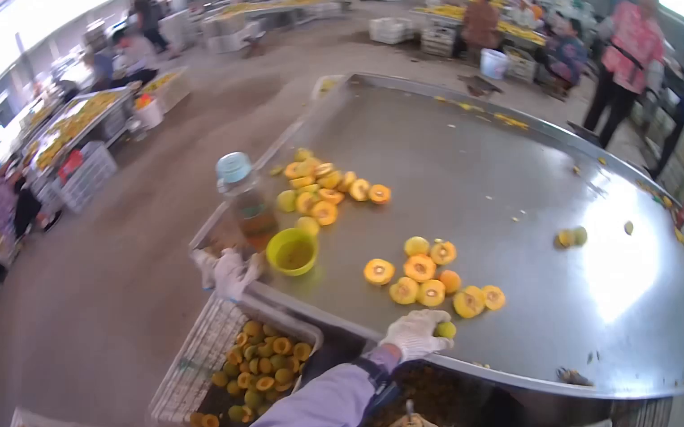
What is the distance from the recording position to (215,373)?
0.780 meters

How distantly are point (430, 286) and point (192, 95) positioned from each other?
265.4 centimetres

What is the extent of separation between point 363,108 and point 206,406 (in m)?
1.307

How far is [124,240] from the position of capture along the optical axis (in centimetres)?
172.5

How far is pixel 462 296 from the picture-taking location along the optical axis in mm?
550

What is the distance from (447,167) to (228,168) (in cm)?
66.0

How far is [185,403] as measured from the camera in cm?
62.4

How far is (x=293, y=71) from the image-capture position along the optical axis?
2370mm

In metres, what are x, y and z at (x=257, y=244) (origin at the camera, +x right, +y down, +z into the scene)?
(-0.223, 0.083, 0.706)

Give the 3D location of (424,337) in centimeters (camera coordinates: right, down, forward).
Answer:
(14.7, 21.8, 43.4)

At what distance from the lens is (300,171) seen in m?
0.815

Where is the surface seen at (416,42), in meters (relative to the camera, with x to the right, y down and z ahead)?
(0.864, -1.929, 2.592)

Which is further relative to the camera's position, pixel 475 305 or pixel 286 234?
pixel 286 234

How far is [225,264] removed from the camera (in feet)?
1.863

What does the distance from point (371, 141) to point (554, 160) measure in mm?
812

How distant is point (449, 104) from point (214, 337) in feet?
4.215

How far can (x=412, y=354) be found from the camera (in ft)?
1.368

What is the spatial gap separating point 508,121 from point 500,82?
4.562 feet

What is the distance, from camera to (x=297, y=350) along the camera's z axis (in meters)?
0.811
